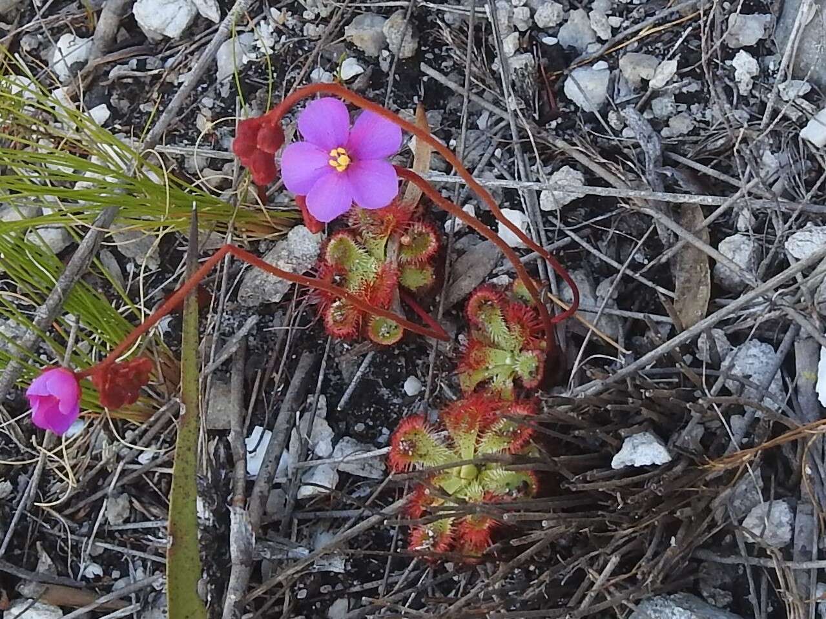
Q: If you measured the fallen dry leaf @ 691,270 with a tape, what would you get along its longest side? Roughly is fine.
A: Roughly 23 mm
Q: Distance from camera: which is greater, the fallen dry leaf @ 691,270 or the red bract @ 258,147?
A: The fallen dry leaf
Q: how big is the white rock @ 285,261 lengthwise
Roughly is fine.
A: Roughly 22 mm
